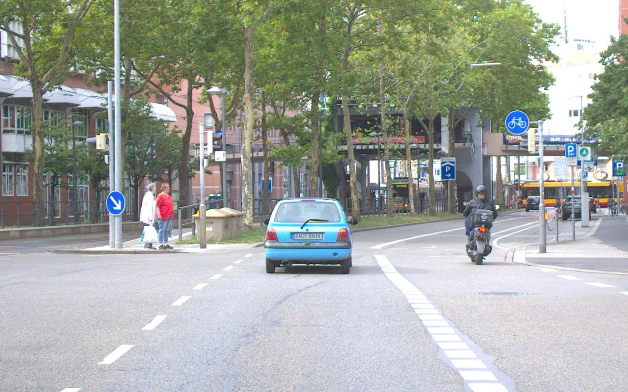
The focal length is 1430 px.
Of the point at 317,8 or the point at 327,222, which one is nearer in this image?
the point at 327,222

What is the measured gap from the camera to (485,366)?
1186cm

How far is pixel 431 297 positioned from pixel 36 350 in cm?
704

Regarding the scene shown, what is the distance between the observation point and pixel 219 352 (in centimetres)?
1310

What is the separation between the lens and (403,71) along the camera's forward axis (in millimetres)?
77469

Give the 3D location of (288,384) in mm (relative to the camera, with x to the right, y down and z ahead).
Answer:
(-194, 1425, 10906)

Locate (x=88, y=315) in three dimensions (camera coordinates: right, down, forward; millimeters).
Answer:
(-2606, 1373, 16631)

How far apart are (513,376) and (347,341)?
2.97 m

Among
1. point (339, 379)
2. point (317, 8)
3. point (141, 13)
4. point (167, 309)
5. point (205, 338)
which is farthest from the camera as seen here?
point (141, 13)

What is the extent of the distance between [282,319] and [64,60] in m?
49.9

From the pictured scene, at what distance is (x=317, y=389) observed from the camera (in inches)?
418

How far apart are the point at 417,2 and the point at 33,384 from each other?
174 feet

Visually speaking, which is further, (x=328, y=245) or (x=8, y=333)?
(x=328, y=245)

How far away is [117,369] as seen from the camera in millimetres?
11827

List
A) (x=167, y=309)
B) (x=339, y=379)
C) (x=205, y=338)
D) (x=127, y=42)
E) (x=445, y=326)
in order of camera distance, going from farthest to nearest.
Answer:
(x=127, y=42), (x=167, y=309), (x=445, y=326), (x=205, y=338), (x=339, y=379)

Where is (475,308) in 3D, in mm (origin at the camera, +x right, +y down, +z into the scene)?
(1963, 1356, 17318)

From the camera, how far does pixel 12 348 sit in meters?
13.4

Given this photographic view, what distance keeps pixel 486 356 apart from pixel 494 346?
2.58 feet

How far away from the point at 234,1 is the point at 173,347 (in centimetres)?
3251

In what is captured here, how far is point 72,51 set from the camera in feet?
224

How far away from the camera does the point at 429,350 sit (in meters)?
13.0

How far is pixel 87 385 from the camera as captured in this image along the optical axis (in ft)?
35.5

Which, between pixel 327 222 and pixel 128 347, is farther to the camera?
pixel 327 222
